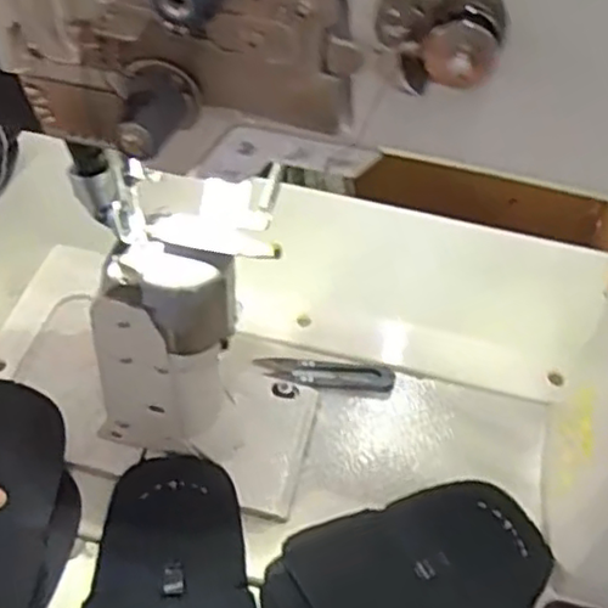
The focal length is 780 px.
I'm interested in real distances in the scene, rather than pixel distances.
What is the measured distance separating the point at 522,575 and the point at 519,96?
0.31 meters

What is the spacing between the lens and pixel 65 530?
482 millimetres

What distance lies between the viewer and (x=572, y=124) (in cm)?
26.0

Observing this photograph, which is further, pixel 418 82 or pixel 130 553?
pixel 130 553

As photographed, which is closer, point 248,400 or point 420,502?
point 420,502

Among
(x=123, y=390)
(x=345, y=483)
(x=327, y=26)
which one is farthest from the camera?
(x=345, y=483)

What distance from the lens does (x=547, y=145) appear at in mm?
268

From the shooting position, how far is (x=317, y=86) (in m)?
0.26

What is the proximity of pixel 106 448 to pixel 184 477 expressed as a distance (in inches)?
2.25

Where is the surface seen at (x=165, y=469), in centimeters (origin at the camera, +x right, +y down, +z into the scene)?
(-8.7, 10.4, 50.0)

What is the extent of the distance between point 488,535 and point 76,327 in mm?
321

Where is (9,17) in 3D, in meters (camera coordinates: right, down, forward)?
(-0.104, -0.101, 0.274)

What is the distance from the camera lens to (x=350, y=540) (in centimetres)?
47.1

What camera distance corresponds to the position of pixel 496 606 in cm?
44.4

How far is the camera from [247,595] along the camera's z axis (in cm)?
46.7

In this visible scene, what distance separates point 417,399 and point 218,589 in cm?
19.2

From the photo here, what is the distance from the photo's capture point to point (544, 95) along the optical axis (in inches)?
9.92

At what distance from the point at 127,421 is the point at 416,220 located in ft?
1.26

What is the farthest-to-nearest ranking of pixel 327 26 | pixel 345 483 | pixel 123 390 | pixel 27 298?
1. pixel 27 298
2. pixel 345 483
3. pixel 123 390
4. pixel 327 26

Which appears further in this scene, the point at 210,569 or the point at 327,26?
the point at 210,569

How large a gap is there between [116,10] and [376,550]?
33.5 cm

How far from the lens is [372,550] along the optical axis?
1.528 ft

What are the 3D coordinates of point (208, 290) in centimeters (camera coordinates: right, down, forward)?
(-4.9, -0.7, 40.0)
